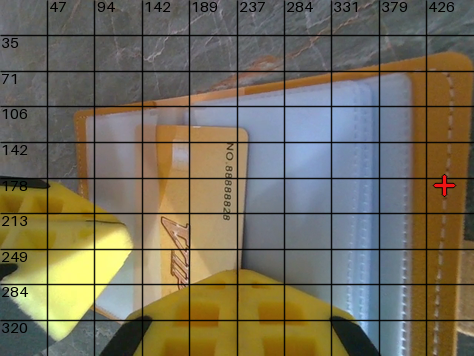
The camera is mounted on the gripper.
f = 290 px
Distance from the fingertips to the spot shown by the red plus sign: six centimetres.
